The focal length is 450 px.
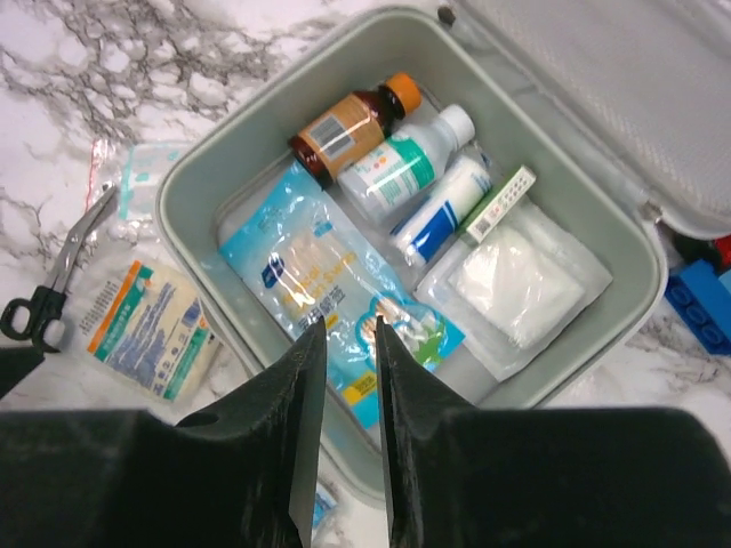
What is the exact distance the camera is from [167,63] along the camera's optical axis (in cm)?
38.8

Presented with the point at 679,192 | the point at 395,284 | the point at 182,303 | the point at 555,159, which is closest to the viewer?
the point at 679,192

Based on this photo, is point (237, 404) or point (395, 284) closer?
point (237, 404)

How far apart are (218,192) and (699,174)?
0.304m

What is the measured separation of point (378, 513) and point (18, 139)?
431 millimetres

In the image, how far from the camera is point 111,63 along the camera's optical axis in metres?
0.393

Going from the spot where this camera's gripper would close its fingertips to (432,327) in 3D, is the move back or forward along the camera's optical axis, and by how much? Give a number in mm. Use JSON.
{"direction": "forward", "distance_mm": 151}

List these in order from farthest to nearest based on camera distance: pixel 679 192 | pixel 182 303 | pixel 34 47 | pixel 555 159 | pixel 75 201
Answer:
pixel 34 47 > pixel 75 201 > pixel 182 303 > pixel 555 159 > pixel 679 192

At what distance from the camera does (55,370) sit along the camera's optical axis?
0.351 m

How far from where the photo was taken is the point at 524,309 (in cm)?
30.0

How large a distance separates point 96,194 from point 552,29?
36.3 cm

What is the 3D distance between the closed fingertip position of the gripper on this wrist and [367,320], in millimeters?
157

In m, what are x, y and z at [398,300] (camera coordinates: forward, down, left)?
(0.303, 0.016, -0.020)

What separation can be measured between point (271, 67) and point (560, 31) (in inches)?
9.04

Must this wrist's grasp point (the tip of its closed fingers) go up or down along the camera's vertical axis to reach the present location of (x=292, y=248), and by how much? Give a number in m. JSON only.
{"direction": "up", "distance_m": 0.040}

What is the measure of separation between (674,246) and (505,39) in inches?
7.58

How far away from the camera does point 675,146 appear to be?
251 millimetres

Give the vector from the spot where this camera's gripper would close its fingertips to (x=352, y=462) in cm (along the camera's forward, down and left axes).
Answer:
(10.4, 8.6, 0.3)

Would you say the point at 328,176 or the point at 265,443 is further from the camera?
the point at 328,176

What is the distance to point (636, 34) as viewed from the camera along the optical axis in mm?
285

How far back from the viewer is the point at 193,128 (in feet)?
1.231

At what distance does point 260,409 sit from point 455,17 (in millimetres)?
274

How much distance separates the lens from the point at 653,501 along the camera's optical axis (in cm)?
3.0

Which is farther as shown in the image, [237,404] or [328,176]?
[328,176]

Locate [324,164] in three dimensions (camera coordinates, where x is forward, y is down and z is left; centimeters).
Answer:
(31.1, -7.7, 3.0)

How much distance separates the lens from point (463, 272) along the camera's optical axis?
1.038 ft

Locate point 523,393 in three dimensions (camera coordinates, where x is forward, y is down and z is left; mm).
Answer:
(260, 68, -90)
